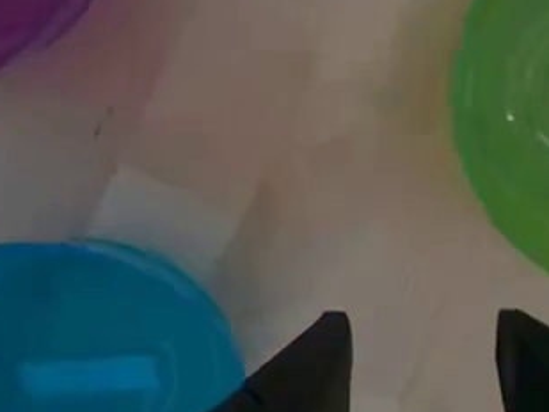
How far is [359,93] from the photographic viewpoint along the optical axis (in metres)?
0.191

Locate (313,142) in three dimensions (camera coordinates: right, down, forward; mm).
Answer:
(14, -21, 194)

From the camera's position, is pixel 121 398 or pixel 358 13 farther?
pixel 121 398

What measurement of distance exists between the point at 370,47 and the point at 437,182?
5.1 centimetres

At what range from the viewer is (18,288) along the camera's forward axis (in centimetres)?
20.3

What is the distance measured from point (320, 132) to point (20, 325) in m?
0.119

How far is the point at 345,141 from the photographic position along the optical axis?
19.4 cm

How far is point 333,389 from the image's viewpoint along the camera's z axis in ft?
0.253

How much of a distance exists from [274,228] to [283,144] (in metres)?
0.029

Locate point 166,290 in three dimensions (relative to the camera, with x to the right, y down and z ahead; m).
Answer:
(-0.035, 0.028, 0.201)

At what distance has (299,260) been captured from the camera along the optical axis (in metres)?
0.202

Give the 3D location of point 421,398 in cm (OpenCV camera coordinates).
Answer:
(5.6, 7.4, 21.1)

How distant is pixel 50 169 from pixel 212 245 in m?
0.055

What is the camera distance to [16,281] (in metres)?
0.202

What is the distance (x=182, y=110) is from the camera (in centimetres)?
19.3

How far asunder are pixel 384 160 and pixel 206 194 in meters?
0.060

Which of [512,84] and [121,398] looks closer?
[512,84]

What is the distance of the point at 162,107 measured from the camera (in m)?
0.193

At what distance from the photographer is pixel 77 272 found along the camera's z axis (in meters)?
0.201

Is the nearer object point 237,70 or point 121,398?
point 237,70

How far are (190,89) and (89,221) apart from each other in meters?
0.054
